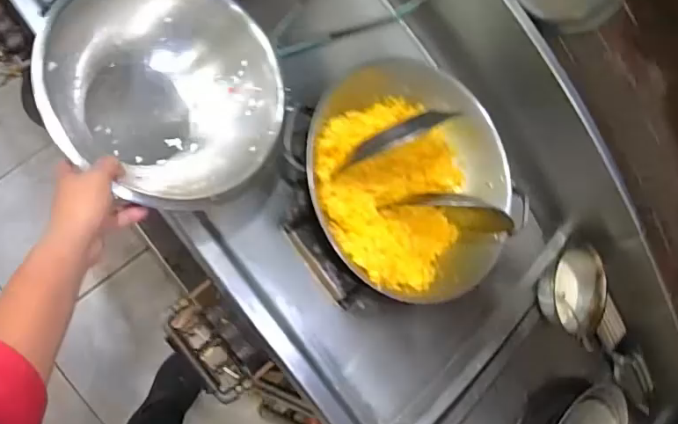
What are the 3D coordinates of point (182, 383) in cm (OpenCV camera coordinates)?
(-40.6, 45.6, 134.0)

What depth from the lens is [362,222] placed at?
77.0cm

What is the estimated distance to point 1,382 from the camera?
311 millimetres

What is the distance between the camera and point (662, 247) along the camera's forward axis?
0.922 meters

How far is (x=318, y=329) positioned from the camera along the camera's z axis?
0.800m

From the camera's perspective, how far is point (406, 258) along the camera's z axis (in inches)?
31.58

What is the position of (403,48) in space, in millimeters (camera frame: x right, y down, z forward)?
(131, -308, 997)

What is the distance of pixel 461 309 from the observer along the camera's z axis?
915 millimetres

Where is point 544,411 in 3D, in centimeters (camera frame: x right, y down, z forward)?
(41.8, 37.5, 96.0)

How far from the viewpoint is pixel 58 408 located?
126.7 centimetres

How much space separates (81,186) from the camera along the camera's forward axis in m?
0.463

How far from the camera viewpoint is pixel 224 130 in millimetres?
718
